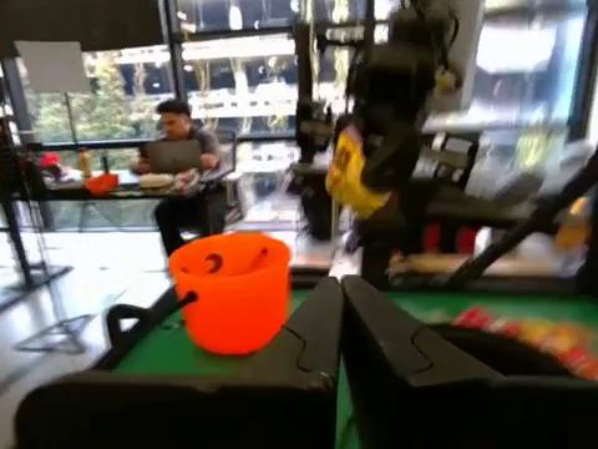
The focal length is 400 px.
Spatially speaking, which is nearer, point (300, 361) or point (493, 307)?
point (300, 361)

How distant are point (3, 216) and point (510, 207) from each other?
9.365 ft

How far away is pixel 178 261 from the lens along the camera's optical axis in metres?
0.564

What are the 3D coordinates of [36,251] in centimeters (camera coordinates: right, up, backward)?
(-187.4, -19.2, -282.7)

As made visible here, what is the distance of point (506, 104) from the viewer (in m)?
3.271

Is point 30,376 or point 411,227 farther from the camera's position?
point 30,376

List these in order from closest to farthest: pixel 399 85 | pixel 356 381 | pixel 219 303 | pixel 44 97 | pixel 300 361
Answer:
pixel 300 361
pixel 356 381
pixel 399 85
pixel 219 303
pixel 44 97

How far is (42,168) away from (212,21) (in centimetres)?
174.5

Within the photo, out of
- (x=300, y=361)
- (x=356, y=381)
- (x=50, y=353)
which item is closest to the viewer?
(x=300, y=361)

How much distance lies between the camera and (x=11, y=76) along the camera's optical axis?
307.7cm

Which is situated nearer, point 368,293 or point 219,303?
point 368,293

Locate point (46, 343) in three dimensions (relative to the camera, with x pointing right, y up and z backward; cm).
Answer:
(-130.5, -61.5, -204.0)

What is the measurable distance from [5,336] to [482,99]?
3660mm

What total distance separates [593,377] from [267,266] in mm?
449

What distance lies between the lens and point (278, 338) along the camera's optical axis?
0.071 m

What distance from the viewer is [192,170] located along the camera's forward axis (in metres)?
2.211

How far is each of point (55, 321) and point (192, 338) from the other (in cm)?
209.1

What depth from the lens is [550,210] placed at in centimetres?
64.3

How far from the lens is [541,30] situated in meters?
3.082

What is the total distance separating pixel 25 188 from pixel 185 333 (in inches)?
73.49

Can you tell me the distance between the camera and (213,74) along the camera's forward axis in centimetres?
320.7

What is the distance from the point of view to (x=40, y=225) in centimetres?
358.7

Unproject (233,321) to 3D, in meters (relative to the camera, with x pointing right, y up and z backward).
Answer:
(-0.085, -0.126, -0.522)
